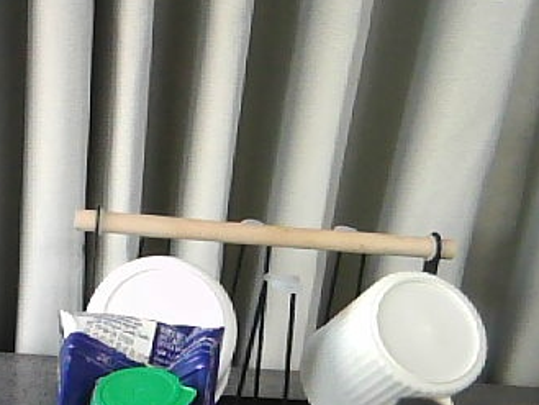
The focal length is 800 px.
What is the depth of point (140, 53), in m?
0.597
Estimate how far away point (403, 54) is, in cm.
64.7
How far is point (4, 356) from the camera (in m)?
0.684
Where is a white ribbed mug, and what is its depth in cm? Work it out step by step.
Location: (407, 338)
Edge pixels: (306, 397), (472, 306)
Size in the image = √((472 - 306)² + (397 - 306)²) = 189 px
Actual size ≈ 11.7 cm
Distance from the camera = focal length · actual size / size in the image = 800 · 11.7 / 189 = 49.5 cm
